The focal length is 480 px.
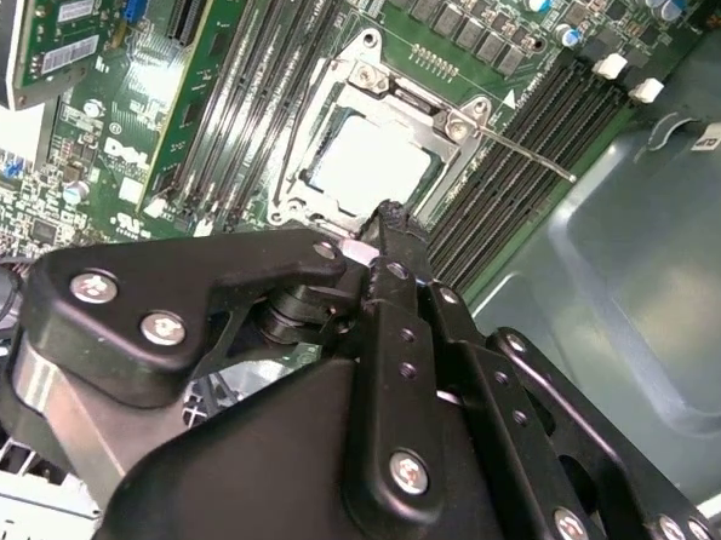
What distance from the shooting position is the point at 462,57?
19.8 centimetres

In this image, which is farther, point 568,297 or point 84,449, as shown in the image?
point 568,297

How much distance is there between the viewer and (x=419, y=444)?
68 mm

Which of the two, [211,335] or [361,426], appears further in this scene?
[211,335]

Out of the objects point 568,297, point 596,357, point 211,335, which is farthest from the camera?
point 568,297

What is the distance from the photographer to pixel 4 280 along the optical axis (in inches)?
10.51

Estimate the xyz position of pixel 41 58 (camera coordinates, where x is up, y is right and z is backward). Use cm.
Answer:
(6.2, -9.4, -13.8)

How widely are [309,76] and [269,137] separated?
0.106ft

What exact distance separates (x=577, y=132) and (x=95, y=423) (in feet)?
0.71

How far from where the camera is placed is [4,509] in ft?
0.81

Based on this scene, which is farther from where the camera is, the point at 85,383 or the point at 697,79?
the point at 697,79

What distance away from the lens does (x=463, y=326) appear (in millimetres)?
116

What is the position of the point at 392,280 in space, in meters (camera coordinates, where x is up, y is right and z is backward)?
(-0.002, 0.008, -0.117)

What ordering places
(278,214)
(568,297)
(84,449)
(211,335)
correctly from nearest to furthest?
(84,449)
(211,335)
(568,297)
(278,214)

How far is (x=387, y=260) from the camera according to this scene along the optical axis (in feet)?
0.41

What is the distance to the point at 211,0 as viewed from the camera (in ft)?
0.52

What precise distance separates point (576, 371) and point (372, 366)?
0.453ft

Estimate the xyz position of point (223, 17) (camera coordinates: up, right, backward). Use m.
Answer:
(0.091, -0.049, -0.171)

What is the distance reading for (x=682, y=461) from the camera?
5.38 inches

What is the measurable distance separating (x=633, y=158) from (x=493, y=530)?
196mm

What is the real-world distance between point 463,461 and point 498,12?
0.578 feet

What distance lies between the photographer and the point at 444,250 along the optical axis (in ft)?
0.82

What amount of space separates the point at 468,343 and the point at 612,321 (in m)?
0.11
